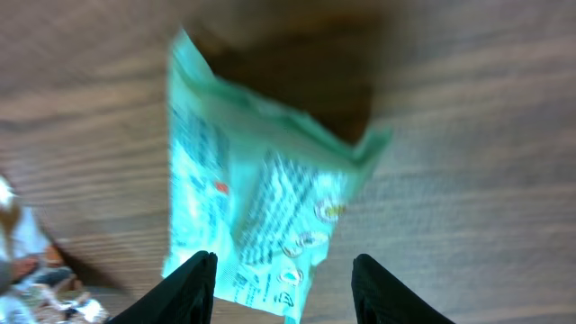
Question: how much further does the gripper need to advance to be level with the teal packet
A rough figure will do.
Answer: 23 mm

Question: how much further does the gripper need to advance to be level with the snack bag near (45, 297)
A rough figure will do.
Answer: 47 mm

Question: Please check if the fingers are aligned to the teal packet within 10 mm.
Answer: no

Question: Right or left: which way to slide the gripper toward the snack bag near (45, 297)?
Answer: left

